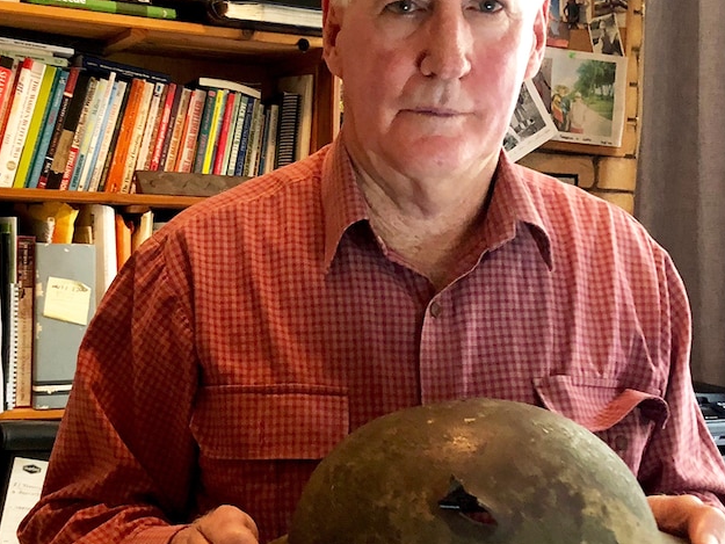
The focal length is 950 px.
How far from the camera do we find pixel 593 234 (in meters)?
1.17

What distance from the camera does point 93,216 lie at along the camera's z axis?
6.78 feet

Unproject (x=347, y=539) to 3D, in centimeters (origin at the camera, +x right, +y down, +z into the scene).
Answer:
(-1, 19, 70)

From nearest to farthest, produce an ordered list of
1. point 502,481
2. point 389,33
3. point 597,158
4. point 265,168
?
point 502,481, point 389,33, point 265,168, point 597,158

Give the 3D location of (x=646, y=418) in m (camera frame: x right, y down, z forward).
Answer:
(0.33, 0.17, 1.11)

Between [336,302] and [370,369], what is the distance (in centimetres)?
8

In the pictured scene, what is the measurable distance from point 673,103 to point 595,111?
21cm

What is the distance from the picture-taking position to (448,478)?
0.68 meters

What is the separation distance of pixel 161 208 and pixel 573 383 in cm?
138

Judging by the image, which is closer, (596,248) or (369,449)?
(369,449)

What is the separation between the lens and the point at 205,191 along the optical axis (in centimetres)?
215

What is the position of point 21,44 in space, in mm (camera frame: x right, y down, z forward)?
(-737, -491, 2028)

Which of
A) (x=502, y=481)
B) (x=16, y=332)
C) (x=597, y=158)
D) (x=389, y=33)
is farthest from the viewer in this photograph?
(x=597, y=158)

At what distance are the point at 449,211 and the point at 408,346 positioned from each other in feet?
0.55

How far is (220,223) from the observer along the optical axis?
1.11 meters

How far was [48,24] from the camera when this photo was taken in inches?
79.1

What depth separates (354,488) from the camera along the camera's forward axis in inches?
28.0

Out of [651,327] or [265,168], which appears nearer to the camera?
[651,327]

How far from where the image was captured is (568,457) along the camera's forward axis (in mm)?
711

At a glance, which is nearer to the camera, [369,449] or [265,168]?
[369,449]

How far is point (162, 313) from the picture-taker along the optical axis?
105 cm

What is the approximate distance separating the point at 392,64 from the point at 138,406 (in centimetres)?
46

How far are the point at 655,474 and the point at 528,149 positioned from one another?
5.35ft
